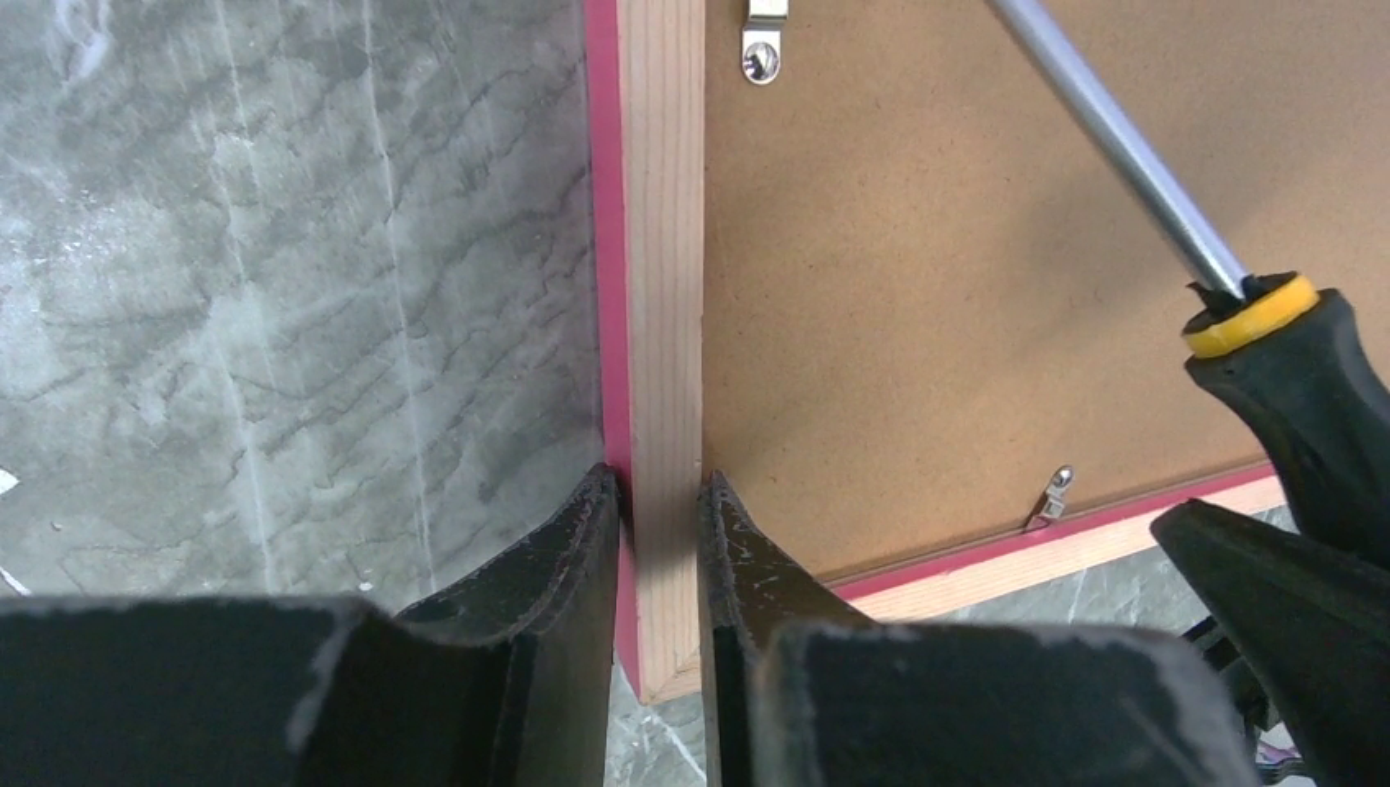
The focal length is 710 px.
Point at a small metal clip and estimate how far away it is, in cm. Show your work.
Location: (1049, 509)
Endpoints: (1037, 529), (1072, 470)
Size in pixels = sqrt((1072 - 1037)**2 + (529 - 470)**2) = 69 px
Actual size ~ 1.9 cm
Distance from the camera = focal length * actual size / size in pixels = 710 * 1.9 / 69 = 19.6 cm
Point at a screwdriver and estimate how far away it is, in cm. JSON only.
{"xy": [1276, 361], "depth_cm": 10.1}
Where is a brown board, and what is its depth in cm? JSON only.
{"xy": [948, 302], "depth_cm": 16.1}
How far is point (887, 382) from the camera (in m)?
0.16
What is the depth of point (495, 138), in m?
0.12
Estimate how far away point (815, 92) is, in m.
0.13
